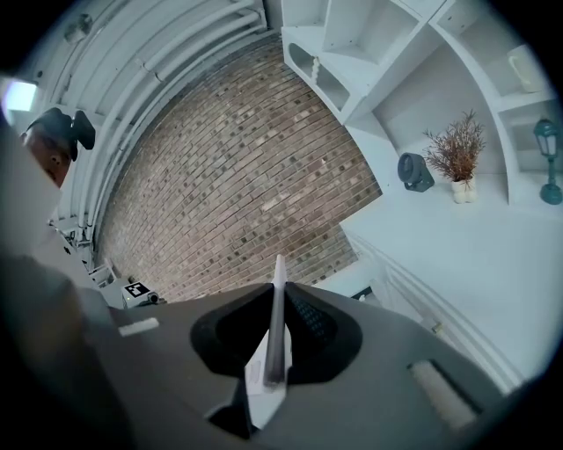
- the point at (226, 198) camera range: 938 millimeters
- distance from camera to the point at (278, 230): 960 millimeters
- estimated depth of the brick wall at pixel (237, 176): 902 millimeters
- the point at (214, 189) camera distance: 932 millimeters
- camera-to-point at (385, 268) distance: 394 millimeters
